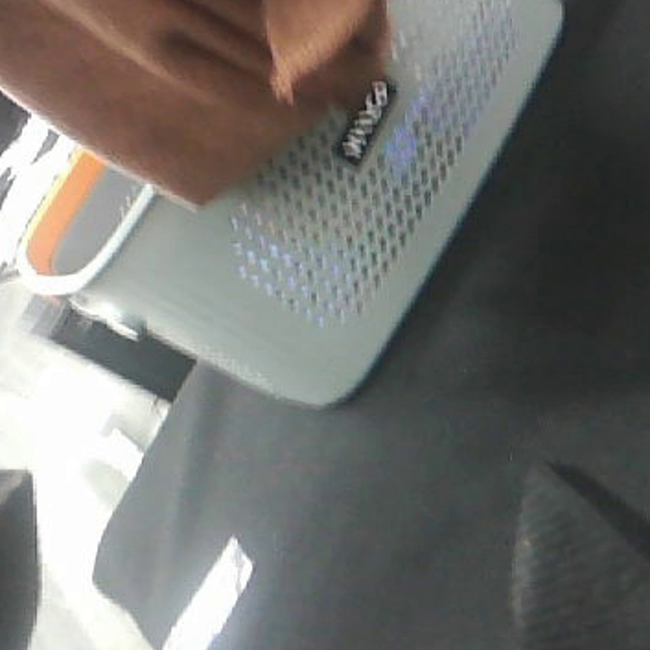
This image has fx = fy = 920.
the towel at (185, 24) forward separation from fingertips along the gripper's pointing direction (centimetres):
30.7
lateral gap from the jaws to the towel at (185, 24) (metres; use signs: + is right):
-0.031
